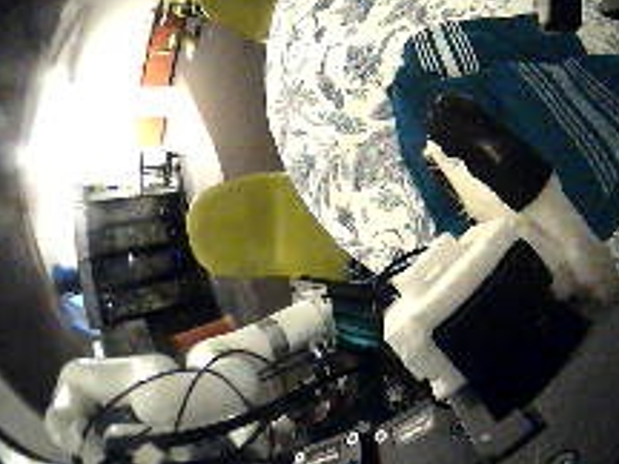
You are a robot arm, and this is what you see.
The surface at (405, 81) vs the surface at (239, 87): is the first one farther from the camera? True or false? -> false
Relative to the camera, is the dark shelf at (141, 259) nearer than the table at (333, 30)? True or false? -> false
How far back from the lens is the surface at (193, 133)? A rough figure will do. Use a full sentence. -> Seen from the camera, the surface at (193, 133) lies at a depth of 3.13m.
